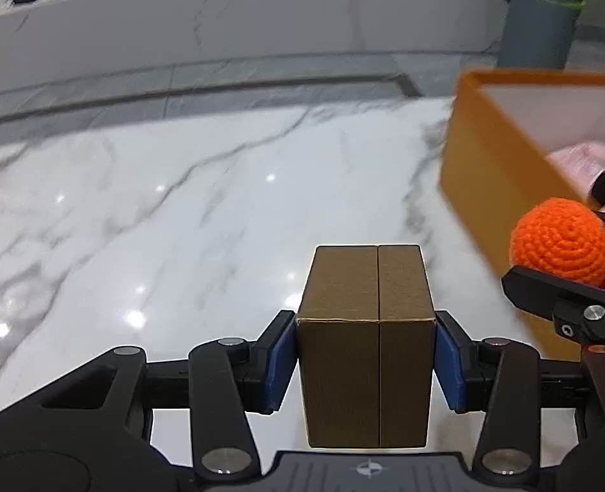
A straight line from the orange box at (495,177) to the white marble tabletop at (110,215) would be 33 centimetres long.
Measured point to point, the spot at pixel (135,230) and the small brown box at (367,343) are 32 centimetres apart.
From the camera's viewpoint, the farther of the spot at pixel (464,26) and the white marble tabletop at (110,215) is the spot at pixel (464,26).
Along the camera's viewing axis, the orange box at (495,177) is 33 centimetres out.
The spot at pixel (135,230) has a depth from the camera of 39 centimetres.
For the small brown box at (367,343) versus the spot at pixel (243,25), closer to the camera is the small brown box at (367,343).
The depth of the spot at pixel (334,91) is 141 centimetres.
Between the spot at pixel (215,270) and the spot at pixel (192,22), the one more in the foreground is the spot at pixel (215,270).
